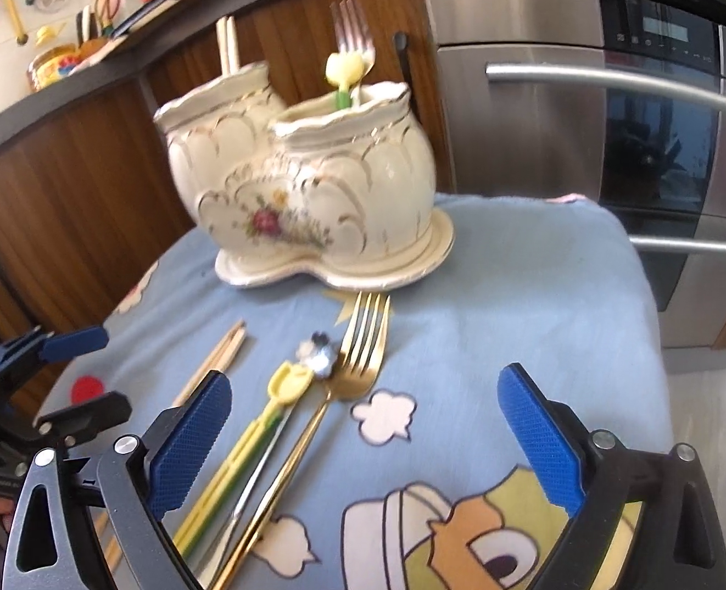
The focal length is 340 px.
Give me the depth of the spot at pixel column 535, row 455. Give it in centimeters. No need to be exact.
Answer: 8 centimeters
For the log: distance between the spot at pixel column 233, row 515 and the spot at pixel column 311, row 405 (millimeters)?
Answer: 72 millimeters
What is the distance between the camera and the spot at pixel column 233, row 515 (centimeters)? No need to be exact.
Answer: 13 centimeters
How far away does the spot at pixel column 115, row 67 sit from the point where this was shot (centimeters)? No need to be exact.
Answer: 33 centimeters
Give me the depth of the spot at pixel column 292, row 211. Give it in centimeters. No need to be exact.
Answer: 18 centimeters
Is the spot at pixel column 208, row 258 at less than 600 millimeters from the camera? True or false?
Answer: true
